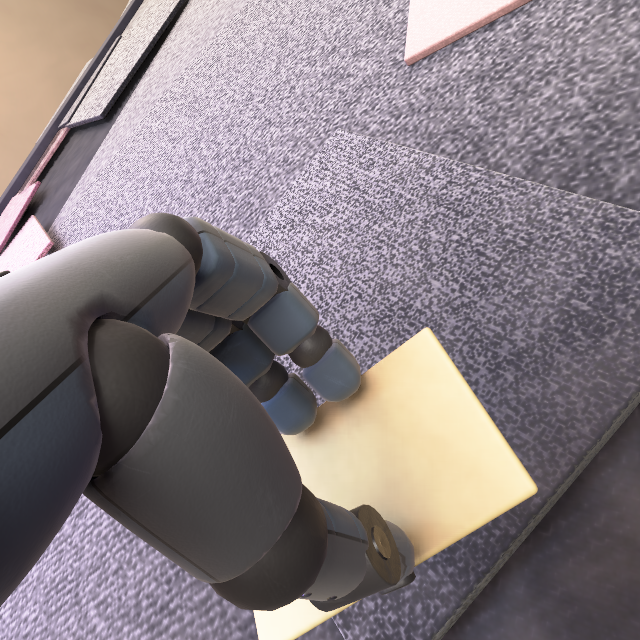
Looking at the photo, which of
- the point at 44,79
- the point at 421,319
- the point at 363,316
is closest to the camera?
the point at 421,319

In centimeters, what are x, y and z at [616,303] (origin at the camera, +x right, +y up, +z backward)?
(13.2, 0.7, -22.4)

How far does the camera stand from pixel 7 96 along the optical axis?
1876 mm

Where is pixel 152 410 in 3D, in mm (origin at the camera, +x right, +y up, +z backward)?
(-23, -13, -70)

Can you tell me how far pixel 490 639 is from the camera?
0.201 m

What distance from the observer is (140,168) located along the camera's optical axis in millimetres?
739

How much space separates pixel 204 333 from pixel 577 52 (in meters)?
0.322

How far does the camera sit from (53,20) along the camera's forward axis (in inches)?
78.18

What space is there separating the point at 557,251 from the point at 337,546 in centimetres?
21.1

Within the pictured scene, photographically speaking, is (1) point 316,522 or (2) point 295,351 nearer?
(1) point 316,522

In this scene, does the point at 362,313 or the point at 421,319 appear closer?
the point at 421,319

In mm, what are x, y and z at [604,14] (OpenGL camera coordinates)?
(184, 198, -326)

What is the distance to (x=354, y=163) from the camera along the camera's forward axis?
398mm

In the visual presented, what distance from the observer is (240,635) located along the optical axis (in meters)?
0.270

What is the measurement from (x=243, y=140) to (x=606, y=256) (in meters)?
0.434

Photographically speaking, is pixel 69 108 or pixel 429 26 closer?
pixel 429 26

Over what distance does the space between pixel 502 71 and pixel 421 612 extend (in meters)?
0.346

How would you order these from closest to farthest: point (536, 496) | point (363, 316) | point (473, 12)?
1. point (536, 496)
2. point (363, 316)
3. point (473, 12)

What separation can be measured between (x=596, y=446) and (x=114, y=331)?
0.655 feet

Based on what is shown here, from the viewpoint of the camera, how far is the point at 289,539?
8.3cm

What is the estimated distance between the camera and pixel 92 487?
70 millimetres

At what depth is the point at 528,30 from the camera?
363 mm

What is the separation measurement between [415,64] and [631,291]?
0.979ft
